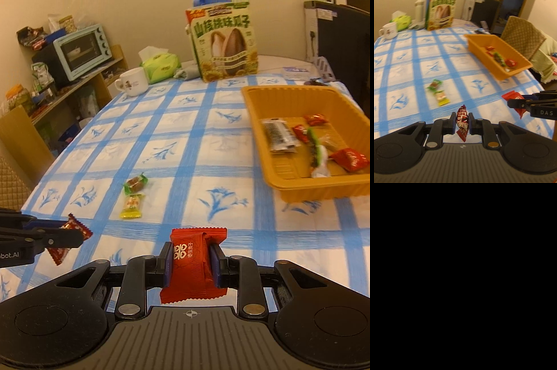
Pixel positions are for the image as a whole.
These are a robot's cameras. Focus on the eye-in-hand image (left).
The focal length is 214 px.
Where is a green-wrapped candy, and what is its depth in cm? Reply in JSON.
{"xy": [134, 183], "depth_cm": 33.0}
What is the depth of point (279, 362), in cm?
3.5
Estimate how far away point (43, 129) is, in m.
1.10
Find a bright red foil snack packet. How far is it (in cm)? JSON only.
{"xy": [194, 264], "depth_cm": 12.5}
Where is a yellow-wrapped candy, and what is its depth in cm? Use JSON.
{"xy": [132, 206], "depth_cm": 30.3}
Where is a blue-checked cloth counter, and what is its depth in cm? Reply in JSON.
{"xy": [191, 170], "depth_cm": 34.2}
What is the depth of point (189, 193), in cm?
31.1
